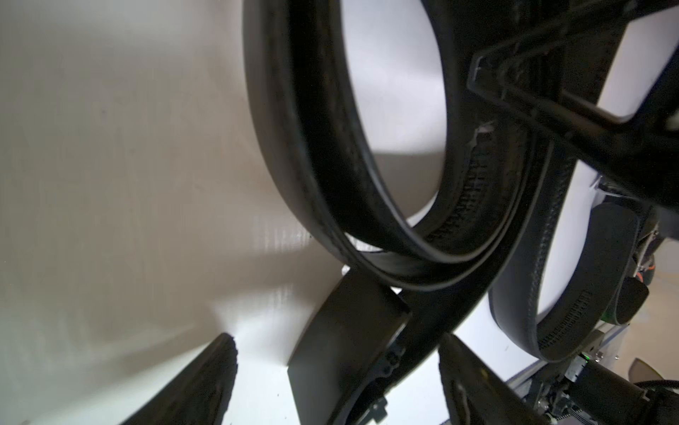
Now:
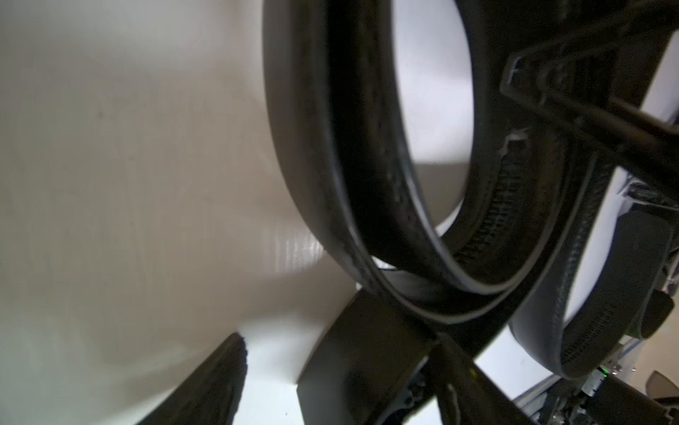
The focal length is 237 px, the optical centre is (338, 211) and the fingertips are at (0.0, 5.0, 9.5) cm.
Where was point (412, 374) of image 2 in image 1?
[389, 342]
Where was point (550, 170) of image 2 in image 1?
[513, 158]
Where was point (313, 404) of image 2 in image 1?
[303, 382]
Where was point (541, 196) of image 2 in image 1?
[506, 182]
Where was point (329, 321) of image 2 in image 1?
[318, 303]
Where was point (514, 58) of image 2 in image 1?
[477, 58]
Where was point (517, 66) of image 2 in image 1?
[480, 65]
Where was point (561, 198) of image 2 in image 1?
[523, 183]
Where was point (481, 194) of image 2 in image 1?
[455, 182]
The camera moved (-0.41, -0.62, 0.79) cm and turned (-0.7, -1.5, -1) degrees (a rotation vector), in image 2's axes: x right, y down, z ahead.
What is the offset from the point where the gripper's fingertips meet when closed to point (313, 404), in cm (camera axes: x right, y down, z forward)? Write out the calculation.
Same point in image 1: (303, 382)
Lens distortion: small
Corrected for the turn = (303, 382) rotated by (0.7, 1.5, 1) degrees = (307, 376)
Disparity in y = 376 - 404 = -28 px
Pixels from centre = 376 - 211 = 165 px
Depth = (focal length · move down - pixels from centre · move ahead) / disparity = (237 · (-0.62) - 165 · 0.79) / (-28) = (-146.94 - 130.35) / (-28) = -277.29 / (-28) = 9.9 cm
Right of the camera ≈ -1.1 cm
Down from the camera ≈ 7.5 cm
From the fingertips = (right, down, depth) - fingertips = (-1.1, 7.5, 9.9) - (0.0, 5.0, 9.5) = (-1.1, 2.5, 0.4) cm
Would closing now pinch that exact spot? no
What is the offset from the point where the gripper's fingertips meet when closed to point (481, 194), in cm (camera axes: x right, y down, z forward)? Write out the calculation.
Same point in image 1: (455, 182)
Lens distortion: small
Corrected for the turn = (455, 182) rotated by (0.7, 1.5, 1) degrees = (464, 181)
Disparity in x = 464 - 481 = -17 px
Pixels from centre = 464 - 338 = 126 px
Depth = (focal length · move right - pixels from centre · move ahead) / disparity = (237 · (-0.41) - 126 · 0.79) / (-17) = (-97.17 - 99.54) / (-17) = -196.71 / (-17) = 11.6 cm
Right of the camera = (x - centre x) · depth / focal length = (481 - 338) · 11.6 / 237 = 7.0 cm
Down from the camera = (y - centre y) · depth / focal length = (194 - 211) · 11.6 / 237 = -0.8 cm
From the fingertips = (right, down, depth) - fingertips = (7.0, -0.8, 11.6) - (0.0, 5.0, 9.5) = (7.0, -5.8, 2.1) cm
Would closing now pinch that exact spot? no
